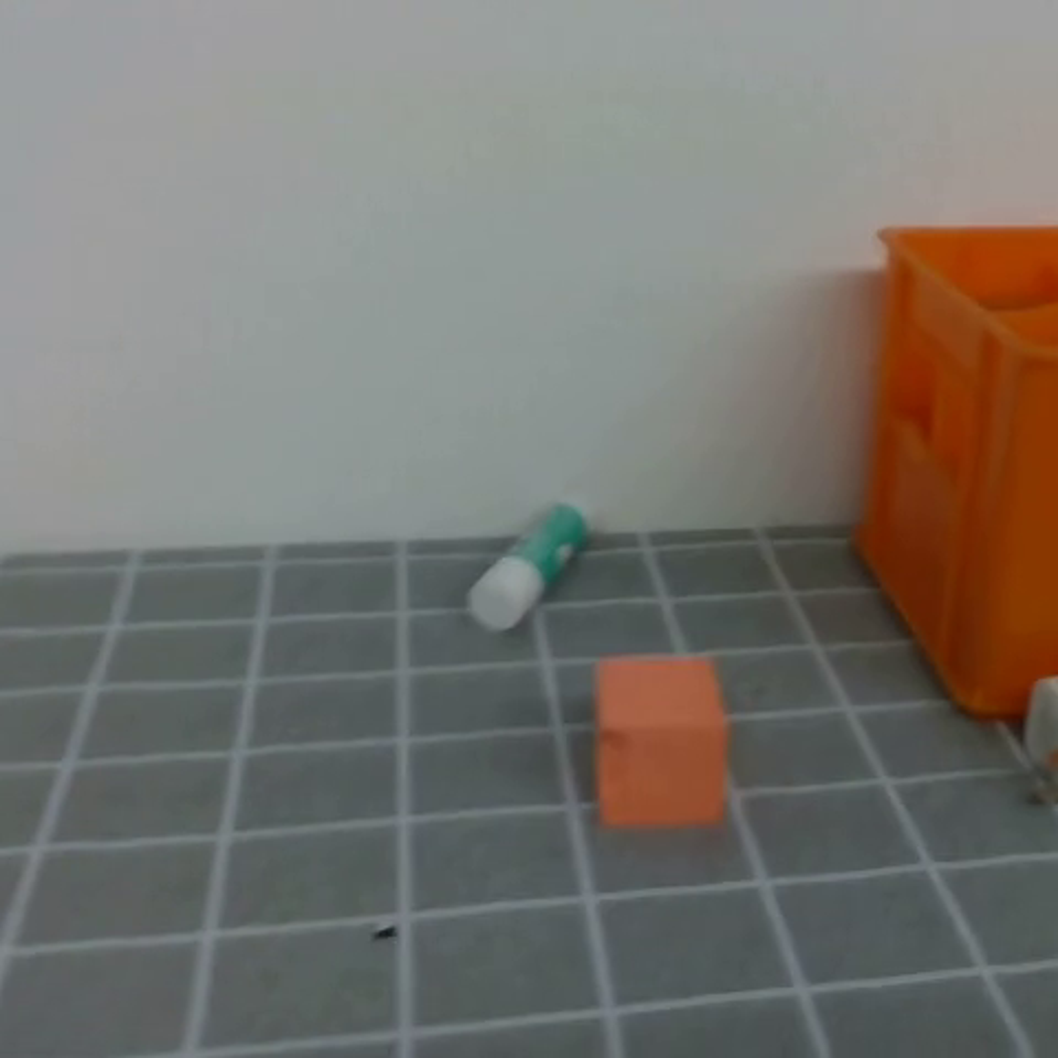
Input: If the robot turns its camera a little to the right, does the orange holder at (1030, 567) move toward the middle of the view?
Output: yes
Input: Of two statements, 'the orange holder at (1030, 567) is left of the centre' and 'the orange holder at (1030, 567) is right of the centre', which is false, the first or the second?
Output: the first
